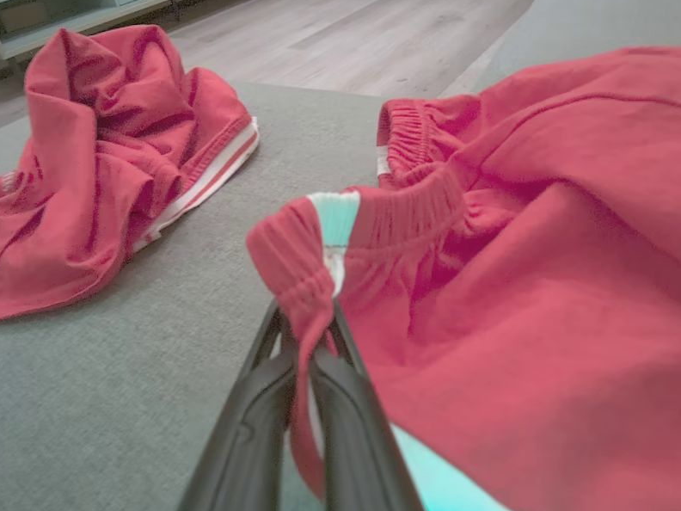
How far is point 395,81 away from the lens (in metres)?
1.361

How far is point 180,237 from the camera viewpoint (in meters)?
0.221

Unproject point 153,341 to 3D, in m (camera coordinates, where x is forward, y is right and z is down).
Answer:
(0.174, -0.080, 0.037)

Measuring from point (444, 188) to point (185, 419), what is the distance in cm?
12.1

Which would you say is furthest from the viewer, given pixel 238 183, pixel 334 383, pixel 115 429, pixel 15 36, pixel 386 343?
pixel 15 36

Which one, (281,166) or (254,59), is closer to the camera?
(281,166)

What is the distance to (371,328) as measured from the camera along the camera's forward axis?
0.124 m

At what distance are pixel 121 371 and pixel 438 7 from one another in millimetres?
2181

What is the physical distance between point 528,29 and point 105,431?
24.89 inches

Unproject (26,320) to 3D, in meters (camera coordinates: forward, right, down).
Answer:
(0.189, -0.152, 0.031)

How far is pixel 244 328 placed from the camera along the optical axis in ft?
0.570

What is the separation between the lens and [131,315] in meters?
0.184

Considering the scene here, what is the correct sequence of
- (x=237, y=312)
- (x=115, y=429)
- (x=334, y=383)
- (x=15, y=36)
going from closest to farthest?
(x=334, y=383) < (x=115, y=429) < (x=237, y=312) < (x=15, y=36)

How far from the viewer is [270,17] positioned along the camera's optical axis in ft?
6.843

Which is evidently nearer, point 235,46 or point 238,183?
point 238,183

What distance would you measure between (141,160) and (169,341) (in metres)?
0.103

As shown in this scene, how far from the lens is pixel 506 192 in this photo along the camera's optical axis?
0.522ft

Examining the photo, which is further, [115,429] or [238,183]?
[238,183]

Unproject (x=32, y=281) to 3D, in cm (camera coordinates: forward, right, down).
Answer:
(18.9, -14.8, 1.2)

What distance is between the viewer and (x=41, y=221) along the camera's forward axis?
0.714 ft

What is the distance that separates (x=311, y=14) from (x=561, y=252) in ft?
7.335

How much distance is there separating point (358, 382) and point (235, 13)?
8.351 feet

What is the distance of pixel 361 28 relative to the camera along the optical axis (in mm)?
1803
